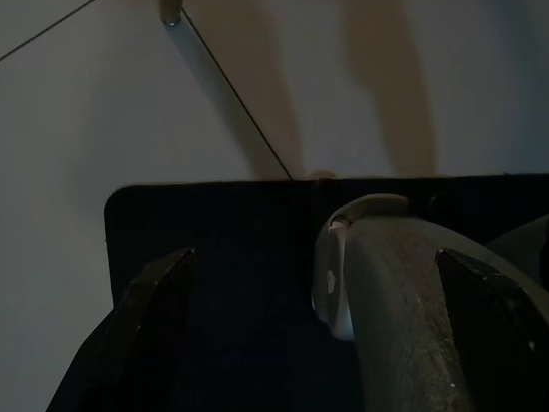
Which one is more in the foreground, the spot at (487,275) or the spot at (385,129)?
the spot at (487,275)
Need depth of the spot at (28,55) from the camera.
~55.4 centimetres
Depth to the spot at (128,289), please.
~8.6 centimetres
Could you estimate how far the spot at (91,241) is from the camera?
~58.0 centimetres
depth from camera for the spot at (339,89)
~59.8 centimetres
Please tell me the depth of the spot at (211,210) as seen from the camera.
~57.3 centimetres
